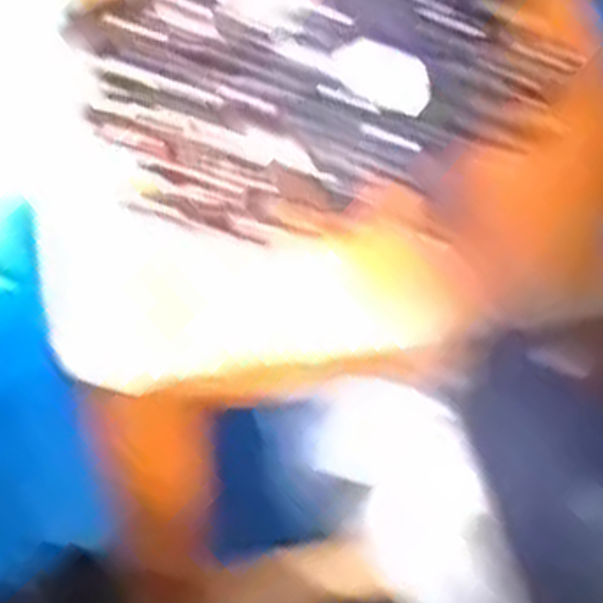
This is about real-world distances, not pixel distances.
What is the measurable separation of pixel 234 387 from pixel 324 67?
140mm

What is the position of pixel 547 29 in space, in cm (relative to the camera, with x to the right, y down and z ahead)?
(10.4, -11.5, 58.4)

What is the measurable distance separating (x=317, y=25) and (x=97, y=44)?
8.8cm

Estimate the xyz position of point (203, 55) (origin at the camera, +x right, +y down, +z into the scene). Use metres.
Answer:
(-0.038, -0.096, 0.549)

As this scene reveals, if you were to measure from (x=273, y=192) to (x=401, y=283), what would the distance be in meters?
0.061

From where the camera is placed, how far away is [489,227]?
52.6cm

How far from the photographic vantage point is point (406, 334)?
1.684ft

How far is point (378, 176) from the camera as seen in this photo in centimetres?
53.4

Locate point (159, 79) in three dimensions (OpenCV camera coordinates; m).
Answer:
(-0.055, -0.086, 0.548)

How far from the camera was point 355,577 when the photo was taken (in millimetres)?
694

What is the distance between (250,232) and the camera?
1.716 feet

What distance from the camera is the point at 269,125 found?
21.20 inches

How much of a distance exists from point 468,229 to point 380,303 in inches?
1.77

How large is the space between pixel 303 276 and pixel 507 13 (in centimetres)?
15.5

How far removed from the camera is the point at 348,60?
56.0 centimetres

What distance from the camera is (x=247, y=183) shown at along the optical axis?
0.534 meters

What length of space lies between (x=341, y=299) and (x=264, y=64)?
10.2 cm

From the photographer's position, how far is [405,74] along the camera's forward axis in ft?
1.821
